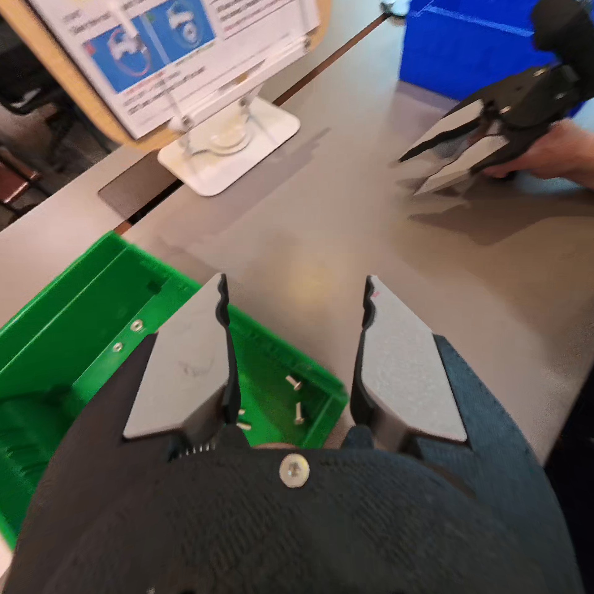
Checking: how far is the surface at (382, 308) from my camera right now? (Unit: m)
about 0.103 m
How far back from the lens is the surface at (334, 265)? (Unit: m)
about 0.338 m
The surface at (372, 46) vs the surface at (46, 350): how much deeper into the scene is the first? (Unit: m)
about 0.260 m
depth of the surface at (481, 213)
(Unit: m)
about 0.348 m
